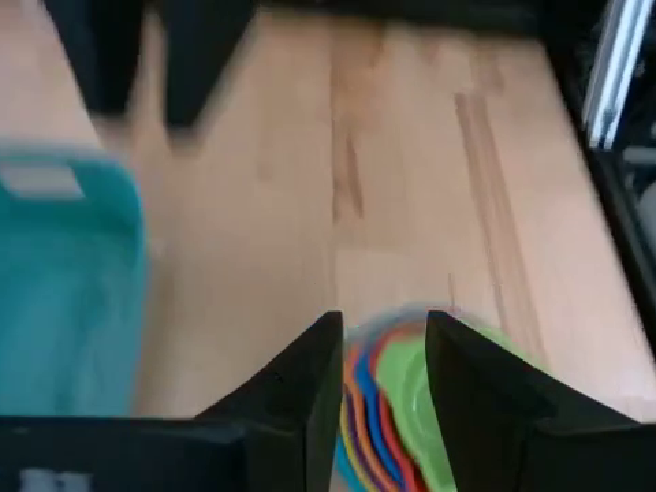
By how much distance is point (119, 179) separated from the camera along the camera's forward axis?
0.197m

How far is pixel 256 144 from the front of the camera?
0.939 ft

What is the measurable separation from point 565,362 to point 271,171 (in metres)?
0.205

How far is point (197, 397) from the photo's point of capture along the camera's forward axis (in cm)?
21.0

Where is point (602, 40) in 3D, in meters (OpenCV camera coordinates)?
(0.203, -0.153, 0.320)

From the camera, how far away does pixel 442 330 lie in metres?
0.092

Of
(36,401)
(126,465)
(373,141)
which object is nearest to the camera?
(126,465)

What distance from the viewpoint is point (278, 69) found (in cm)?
32.1

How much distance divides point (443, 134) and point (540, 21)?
156 millimetres

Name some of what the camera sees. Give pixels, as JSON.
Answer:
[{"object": "bowl", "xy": [387, 369]}]

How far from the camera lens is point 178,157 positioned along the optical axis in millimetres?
273

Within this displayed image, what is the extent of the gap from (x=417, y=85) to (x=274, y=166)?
0.442ft

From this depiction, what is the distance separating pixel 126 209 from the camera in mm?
212

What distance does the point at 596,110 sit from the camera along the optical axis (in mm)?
324

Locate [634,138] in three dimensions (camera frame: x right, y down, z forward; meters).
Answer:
(0.326, -0.114, 0.458)

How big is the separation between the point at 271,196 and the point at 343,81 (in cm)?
11.5

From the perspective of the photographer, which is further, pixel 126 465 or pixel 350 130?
pixel 350 130

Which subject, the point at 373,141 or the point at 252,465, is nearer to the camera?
the point at 252,465
